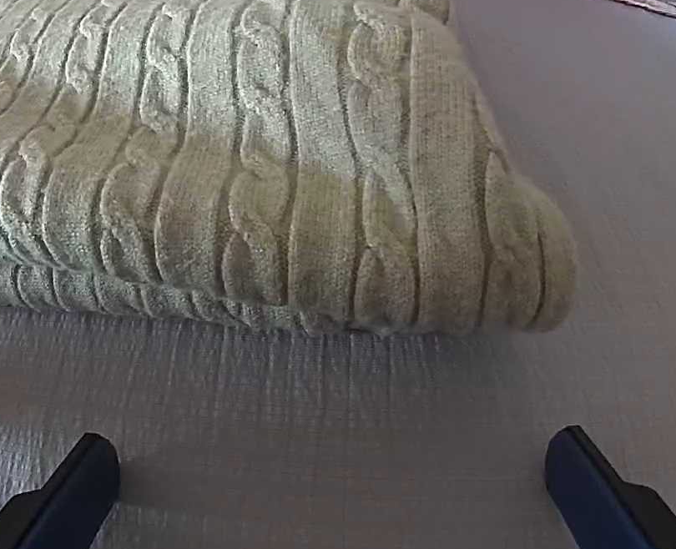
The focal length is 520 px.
* **the spot at pixel (635, 501) distance from viewpoint:** 0.07 meters
* **estimated 3D distance, the spot at pixel (412, 538) to the spot at pixel (650, 32):** 0.32 meters
* **the spot at pixel (650, 32) z distance from camera:** 0.26 meters
* **distance between the spot at pixel (619, 262) and the spot at pixel (624, 486):** 0.09 meters
